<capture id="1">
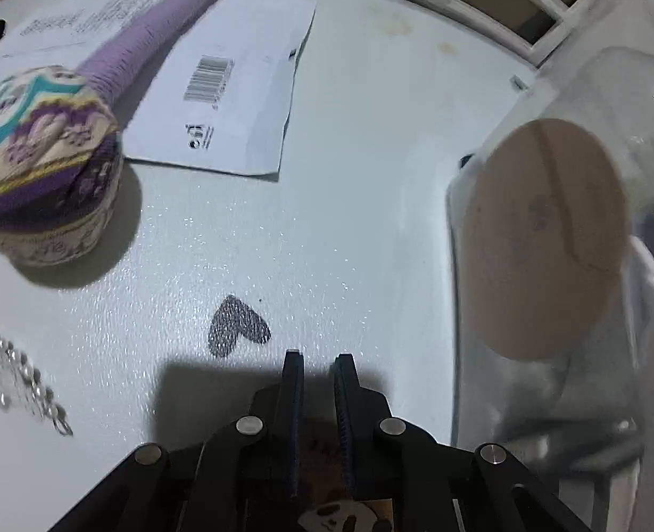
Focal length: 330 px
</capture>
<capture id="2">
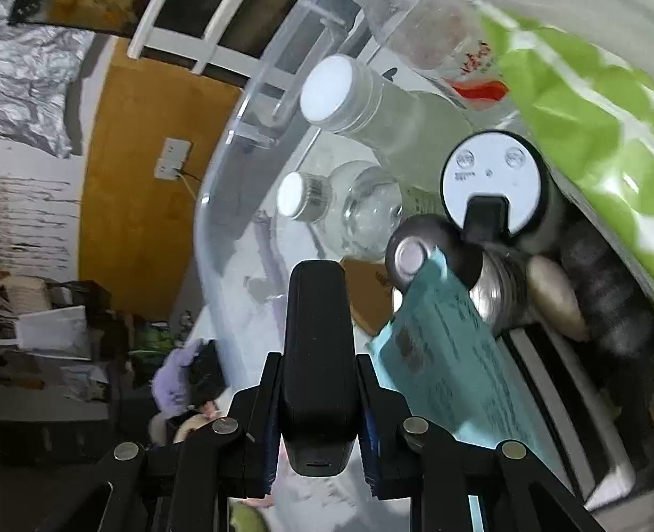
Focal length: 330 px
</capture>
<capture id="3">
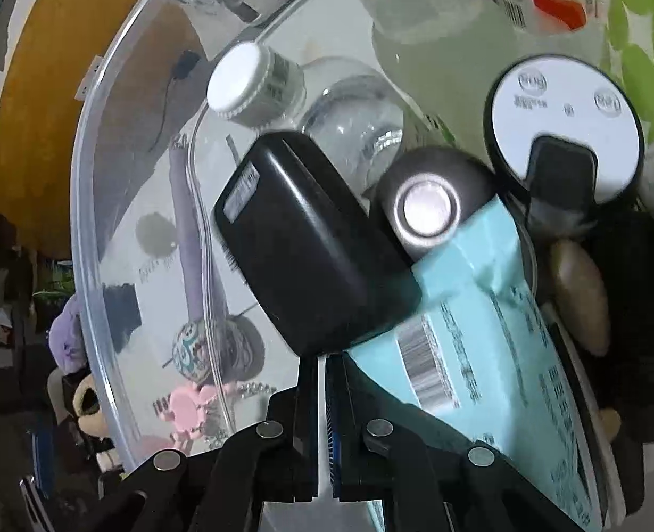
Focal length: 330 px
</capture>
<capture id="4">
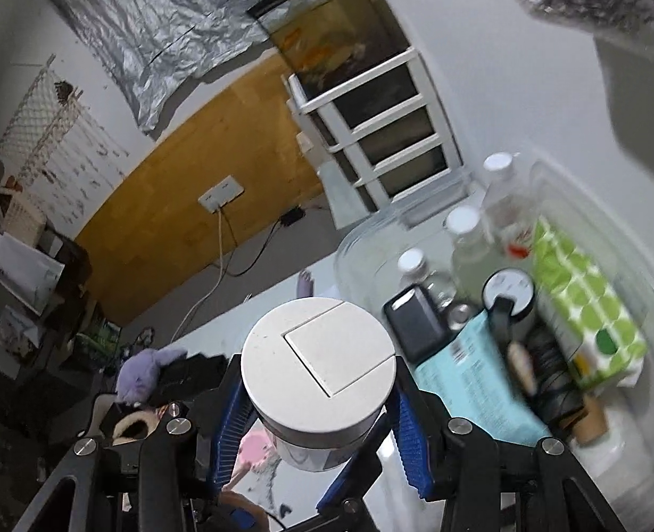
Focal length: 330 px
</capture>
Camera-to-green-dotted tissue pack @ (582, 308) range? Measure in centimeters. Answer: 21.8 cm
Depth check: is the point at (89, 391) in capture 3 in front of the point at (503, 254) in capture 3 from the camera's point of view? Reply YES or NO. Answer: NO
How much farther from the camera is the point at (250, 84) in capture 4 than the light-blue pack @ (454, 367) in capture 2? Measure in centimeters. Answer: 79.2 cm
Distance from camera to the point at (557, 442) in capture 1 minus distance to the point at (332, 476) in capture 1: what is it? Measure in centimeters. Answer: -3.2 cm
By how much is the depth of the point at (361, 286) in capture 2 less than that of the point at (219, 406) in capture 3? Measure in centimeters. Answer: 11.1 cm
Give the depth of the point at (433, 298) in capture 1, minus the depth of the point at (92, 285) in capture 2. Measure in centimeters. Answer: -106.9 cm
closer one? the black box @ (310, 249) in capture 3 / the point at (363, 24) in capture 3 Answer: the black box @ (310, 249) in capture 3
